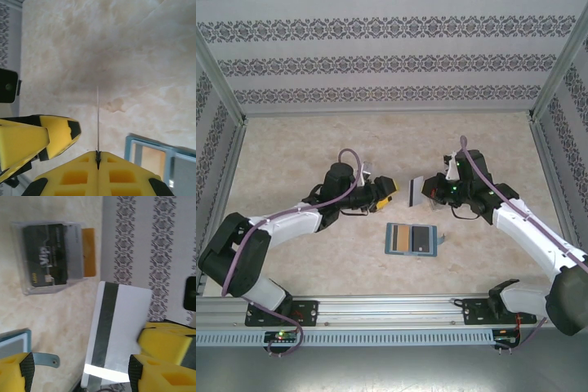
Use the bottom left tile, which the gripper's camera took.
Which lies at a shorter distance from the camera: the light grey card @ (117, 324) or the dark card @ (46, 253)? light grey card
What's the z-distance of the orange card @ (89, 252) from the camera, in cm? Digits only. 30.1
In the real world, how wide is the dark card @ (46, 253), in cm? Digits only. 5.9
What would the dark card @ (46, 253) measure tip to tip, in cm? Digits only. 8.8
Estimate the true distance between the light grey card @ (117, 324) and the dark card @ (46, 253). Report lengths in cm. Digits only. 16.2
